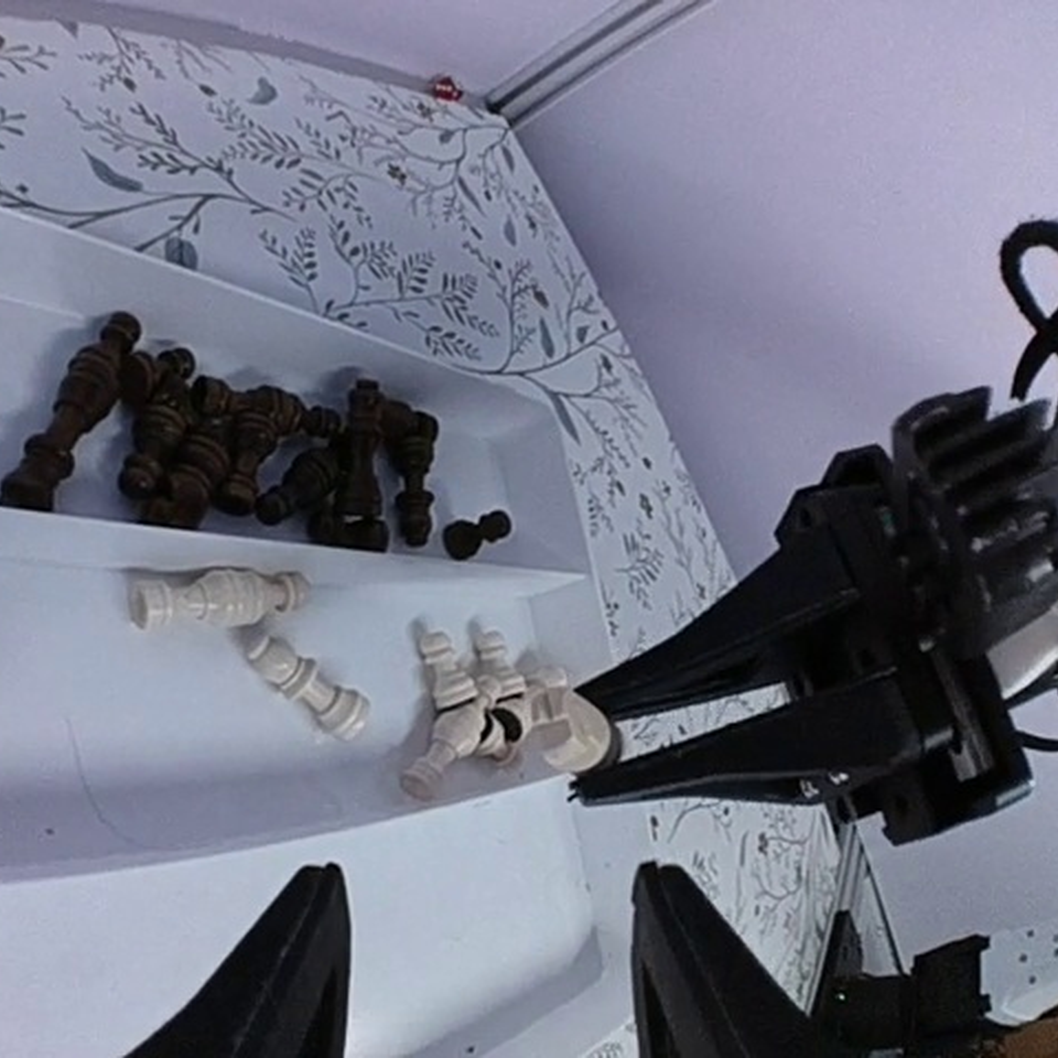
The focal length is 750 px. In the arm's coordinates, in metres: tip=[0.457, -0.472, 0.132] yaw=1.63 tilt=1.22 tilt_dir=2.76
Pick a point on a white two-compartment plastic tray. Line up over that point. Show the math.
White two-compartment plastic tray: at (122, 792)
Spot straight below the gripper: (126, 890)
Error right in the picture ~ -0.005 m
Error up in the picture ~ 0.025 m
Picture right, in the arm's axes = (cos(yaw), sin(yaw)) = (cos(1.63), sin(1.63)) = (-0.059, 0.998)
Picture up, in the arm's axes = (-sin(yaw), cos(yaw)) = (-0.998, -0.059)
Move = error right * picture right + error up * picture up = -0.005 * (-0.059, 0.998) + 0.025 * (-0.998, -0.059) = (-0.025, -0.006) m
New position = tip + move = (0.457, -0.472) + (-0.025, -0.006) = (0.432, -0.478) m
Length of the move = sqrt((-0.025)**2 + (-0.006)**2) = 0.026 m
Already lined up (within 0.02 m)? 0.026 >= 0.02, so no
